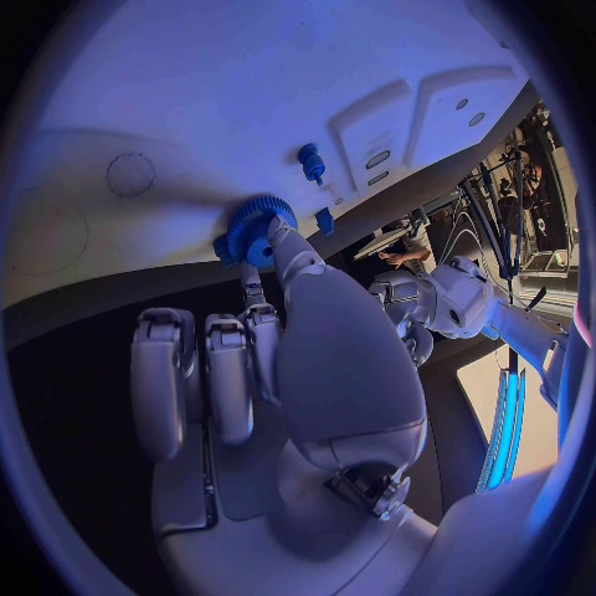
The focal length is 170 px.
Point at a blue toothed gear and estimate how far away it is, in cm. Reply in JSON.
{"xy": [247, 230], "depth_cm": 12.5}
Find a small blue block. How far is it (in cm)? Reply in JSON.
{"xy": [325, 222], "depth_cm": 19.6}
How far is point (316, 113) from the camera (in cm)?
6.7
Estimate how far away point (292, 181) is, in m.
0.120
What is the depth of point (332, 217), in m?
0.200
